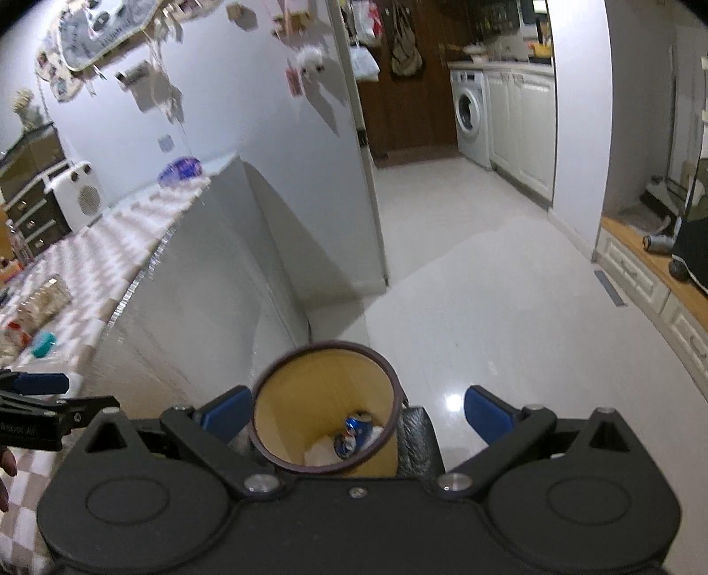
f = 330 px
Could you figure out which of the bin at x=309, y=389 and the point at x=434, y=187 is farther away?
The point at x=434, y=187.
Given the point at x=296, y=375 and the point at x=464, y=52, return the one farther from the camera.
The point at x=464, y=52.
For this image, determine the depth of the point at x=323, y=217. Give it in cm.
124.8 centimeters.
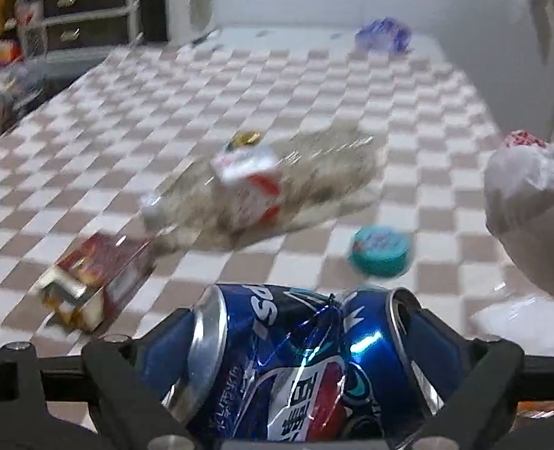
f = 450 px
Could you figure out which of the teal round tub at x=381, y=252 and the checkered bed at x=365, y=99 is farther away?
The checkered bed.
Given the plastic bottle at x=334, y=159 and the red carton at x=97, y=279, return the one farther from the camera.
The plastic bottle.
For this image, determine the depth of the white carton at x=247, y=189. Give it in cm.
38.7 centimeters.
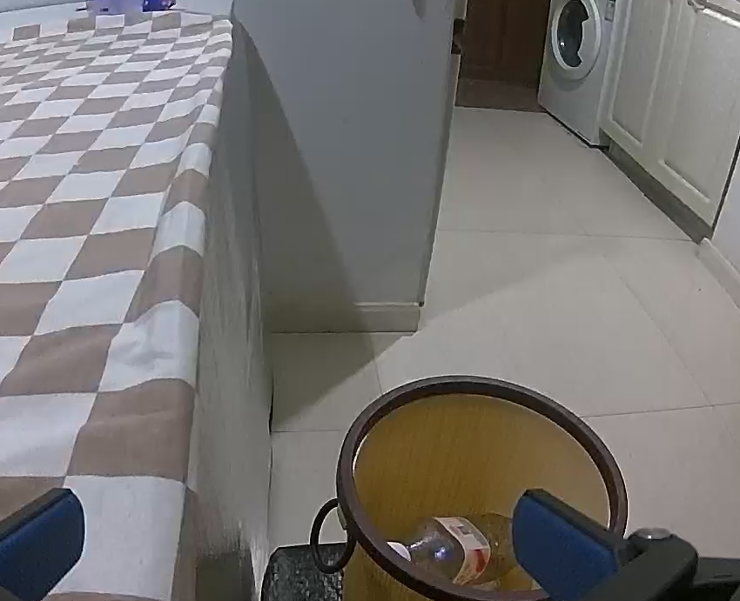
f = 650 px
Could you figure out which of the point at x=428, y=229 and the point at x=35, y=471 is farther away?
The point at x=428, y=229.
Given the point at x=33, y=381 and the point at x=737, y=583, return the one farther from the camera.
The point at x=33, y=381.
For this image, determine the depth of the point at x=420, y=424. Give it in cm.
62.8 centimeters.
